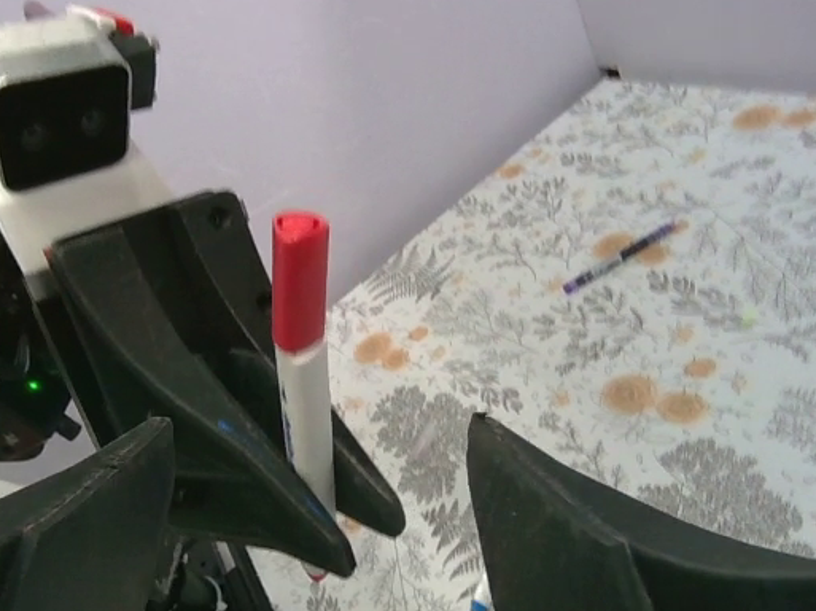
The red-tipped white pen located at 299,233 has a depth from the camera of 5 inches.
